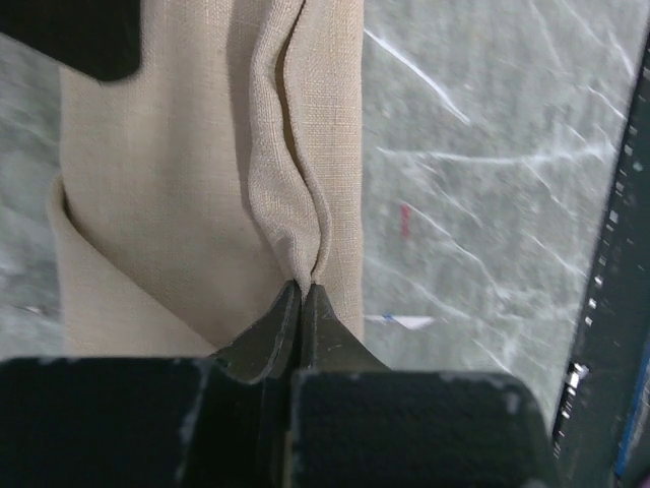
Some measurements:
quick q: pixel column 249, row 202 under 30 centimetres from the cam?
yes
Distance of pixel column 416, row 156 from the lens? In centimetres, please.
18.1 centimetres
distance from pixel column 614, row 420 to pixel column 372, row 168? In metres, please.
0.244 metres
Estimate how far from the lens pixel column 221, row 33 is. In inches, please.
5.3 inches
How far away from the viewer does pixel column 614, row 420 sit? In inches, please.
10.3 inches
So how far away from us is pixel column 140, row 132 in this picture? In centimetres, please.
13.3 centimetres
